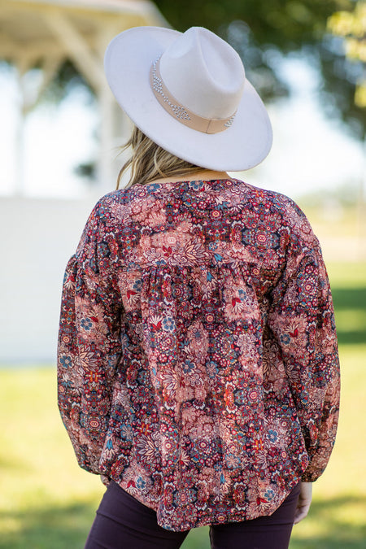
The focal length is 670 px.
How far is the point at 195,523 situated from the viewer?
1.57m

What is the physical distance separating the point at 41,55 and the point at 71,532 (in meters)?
7.81

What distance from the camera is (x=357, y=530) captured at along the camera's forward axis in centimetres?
350

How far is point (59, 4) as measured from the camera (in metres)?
7.30

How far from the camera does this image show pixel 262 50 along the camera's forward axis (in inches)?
565

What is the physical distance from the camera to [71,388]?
1.79 meters

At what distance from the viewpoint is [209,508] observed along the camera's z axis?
5.19 ft

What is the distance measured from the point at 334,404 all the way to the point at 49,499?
2576mm

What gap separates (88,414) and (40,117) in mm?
15460

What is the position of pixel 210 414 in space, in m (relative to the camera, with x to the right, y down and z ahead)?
(0.07, 0.34, 1.60)

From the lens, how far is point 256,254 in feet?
5.28

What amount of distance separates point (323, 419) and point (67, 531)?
2166 mm

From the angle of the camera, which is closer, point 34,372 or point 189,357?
point 189,357

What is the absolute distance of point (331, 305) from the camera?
1760 mm

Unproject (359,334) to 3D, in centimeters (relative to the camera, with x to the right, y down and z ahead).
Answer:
(262, 89, 988)

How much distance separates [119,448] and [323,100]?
17.2 meters

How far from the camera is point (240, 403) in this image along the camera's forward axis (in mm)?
1572

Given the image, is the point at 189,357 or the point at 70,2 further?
the point at 70,2

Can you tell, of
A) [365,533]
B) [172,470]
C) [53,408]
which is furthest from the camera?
[53,408]

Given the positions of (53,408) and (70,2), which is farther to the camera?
(70,2)

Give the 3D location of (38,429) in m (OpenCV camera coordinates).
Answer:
(-1.12, 1.20, 5.17)

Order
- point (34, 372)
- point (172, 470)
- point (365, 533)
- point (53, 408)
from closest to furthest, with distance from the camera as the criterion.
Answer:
point (172, 470) → point (365, 533) → point (53, 408) → point (34, 372)

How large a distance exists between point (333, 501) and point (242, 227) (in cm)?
281
